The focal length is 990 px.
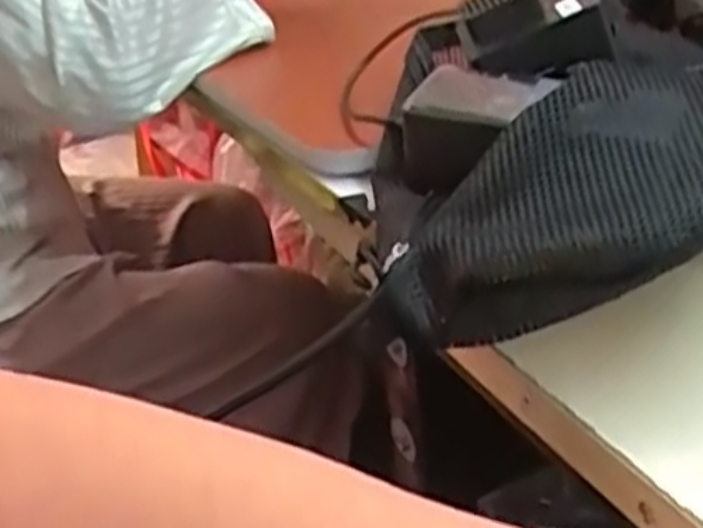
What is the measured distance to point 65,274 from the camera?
0.87 m

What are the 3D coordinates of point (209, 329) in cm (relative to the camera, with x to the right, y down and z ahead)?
(-13.0, 6.0, 91.1)

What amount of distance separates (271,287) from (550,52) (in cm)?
50.2

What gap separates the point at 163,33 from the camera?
1.974 ft

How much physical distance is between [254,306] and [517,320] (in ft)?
1.81

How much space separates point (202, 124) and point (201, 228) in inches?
5.14

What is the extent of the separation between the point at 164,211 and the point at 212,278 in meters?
0.16

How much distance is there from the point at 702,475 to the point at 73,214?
2.278 ft

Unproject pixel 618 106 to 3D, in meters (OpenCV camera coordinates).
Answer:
(0.117, -0.069, 0.431)

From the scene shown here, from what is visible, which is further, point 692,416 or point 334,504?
point 692,416

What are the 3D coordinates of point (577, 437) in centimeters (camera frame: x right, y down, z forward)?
(9.0, 6.9, 39.2)

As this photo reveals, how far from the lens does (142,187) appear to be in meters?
1.05

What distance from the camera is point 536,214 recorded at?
39.6 centimetres

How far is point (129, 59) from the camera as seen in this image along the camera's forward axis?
597 mm

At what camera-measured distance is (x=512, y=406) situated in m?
0.41

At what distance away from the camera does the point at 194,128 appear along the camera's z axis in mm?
1139

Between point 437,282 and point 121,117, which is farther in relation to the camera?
point 121,117

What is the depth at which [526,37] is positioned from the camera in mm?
482

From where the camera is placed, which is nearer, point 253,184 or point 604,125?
point 604,125

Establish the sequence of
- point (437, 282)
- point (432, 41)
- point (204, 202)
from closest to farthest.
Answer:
point (437, 282)
point (432, 41)
point (204, 202)

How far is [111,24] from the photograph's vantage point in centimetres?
58.3

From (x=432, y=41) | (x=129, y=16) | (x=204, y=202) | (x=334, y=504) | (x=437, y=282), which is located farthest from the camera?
(x=204, y=202)
